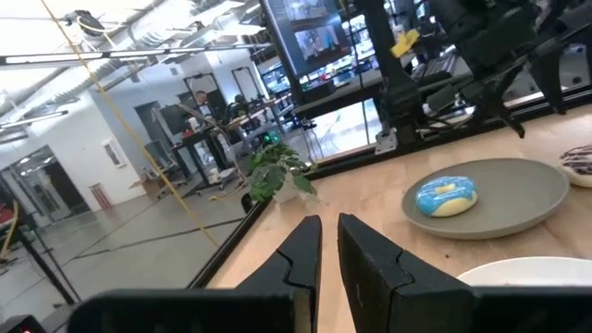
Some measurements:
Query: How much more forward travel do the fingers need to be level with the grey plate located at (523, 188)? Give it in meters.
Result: Roughly 0.264 meters ahead of the tips.
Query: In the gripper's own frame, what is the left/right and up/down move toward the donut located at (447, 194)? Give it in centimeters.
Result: You'd move 19.1 centimeters right and 11.5 centimeters down.
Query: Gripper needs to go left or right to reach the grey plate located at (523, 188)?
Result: Confirmed: right.
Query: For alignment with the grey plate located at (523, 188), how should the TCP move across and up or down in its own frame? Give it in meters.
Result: Move 0.286 meters right and 0.101 meters down.
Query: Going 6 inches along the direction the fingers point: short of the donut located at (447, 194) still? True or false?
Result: True.
